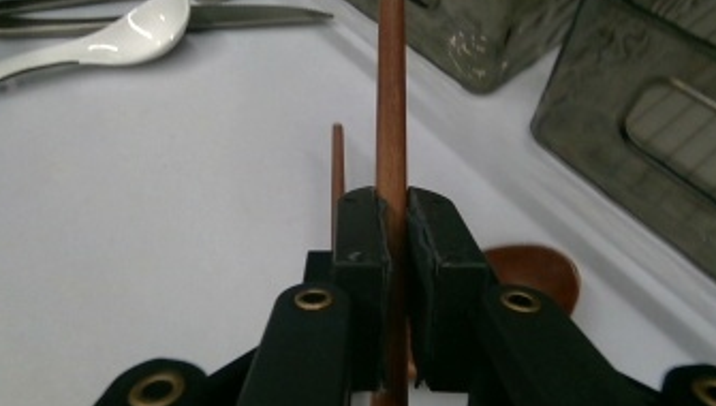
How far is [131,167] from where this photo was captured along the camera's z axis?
21.8cm

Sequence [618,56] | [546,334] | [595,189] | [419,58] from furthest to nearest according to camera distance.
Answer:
[419,58] → [595,189] → [618,56] → [546,334]

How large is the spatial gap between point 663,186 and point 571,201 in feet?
0.11

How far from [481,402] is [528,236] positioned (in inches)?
4.96

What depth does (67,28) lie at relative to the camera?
26.9 cm

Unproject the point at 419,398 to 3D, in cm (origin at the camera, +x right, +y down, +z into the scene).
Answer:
(2.1, 6.5, 15.8)

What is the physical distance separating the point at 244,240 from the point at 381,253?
130 millimetres

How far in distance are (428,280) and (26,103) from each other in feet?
0.87

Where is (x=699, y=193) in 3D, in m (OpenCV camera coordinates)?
(0.113, -0.003, 0.156)

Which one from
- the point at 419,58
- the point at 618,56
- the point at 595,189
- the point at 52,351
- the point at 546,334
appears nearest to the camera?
the point at 546,334

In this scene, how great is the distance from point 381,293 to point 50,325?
0.17 meters

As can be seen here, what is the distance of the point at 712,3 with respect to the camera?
247 mm

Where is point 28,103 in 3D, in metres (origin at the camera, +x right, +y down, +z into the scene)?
(-0.181, -0.055, 0.246)

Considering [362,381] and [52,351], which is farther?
[52,351]

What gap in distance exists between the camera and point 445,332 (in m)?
0.07

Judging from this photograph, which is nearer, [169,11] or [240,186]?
[240,186]

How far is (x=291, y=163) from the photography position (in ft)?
0.70

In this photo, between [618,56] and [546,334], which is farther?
[618,56]

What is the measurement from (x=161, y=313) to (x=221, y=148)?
0.265 feet

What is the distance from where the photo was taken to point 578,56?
0.17m

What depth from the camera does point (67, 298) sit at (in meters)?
0.19

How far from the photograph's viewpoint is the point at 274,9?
26.1 centimetres

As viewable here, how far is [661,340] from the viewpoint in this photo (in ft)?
0.54
